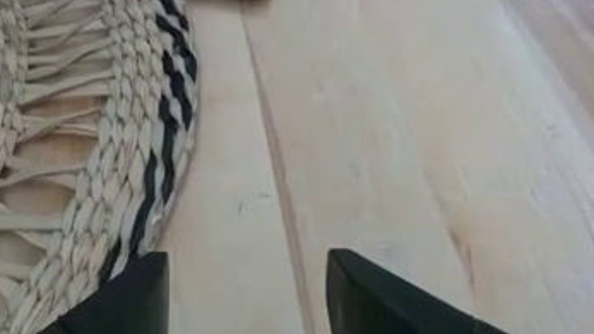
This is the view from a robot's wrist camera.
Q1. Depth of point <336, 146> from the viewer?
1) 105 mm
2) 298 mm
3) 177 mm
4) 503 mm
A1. 3

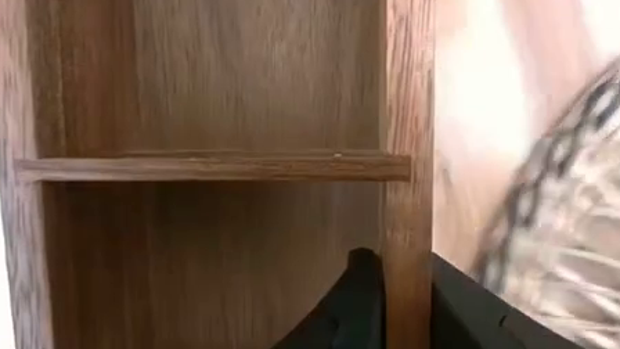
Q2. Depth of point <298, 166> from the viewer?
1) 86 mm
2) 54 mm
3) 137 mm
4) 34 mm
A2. 1

